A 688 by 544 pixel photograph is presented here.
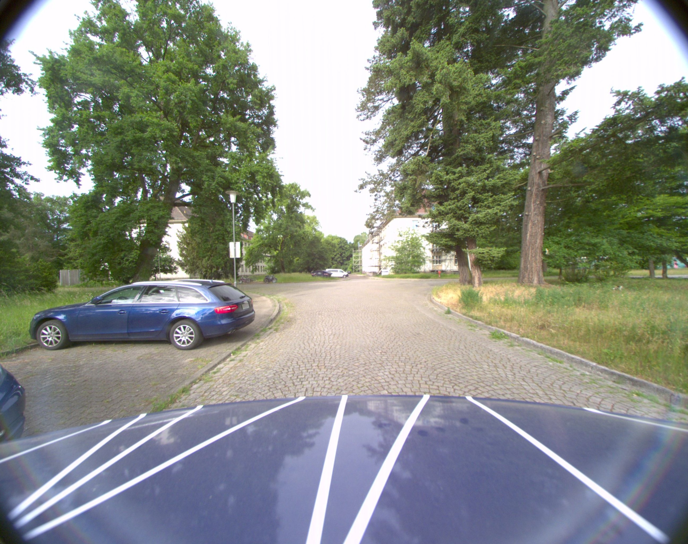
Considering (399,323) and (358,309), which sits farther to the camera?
(358,309)

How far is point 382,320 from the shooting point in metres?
8.04

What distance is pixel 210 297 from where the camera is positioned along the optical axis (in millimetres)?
5243

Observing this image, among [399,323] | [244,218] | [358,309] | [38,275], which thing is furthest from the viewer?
[244,218]

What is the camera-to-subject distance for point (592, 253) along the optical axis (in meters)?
10.4

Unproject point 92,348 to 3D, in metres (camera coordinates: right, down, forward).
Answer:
(-5.22, 1.53, 4.99)

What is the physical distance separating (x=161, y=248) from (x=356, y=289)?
16697 mm

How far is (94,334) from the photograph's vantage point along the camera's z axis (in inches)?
194

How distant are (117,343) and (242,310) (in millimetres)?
2424

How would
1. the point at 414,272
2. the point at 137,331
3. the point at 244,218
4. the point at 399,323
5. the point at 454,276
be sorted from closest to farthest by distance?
the point at 137,331, the point at 399,323, the point at 244,218, the point at 454,276, the point at 414,272

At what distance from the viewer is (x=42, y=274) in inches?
747

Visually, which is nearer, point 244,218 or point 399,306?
point 399,306

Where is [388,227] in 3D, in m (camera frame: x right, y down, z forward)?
(9.58, -10.53, 53.81)

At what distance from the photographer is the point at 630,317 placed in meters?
5.29

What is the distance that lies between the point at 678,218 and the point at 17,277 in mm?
48210

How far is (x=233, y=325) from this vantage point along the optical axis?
533cm

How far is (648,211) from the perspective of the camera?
16.5m

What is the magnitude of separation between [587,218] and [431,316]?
9.41 metres

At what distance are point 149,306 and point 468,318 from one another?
28.0 ft

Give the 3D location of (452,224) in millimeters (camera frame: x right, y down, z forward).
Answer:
(5388, -2500, 12132)

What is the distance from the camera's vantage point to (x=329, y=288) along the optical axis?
850 inches

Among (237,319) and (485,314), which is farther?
(485,314)

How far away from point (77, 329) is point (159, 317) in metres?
1.70
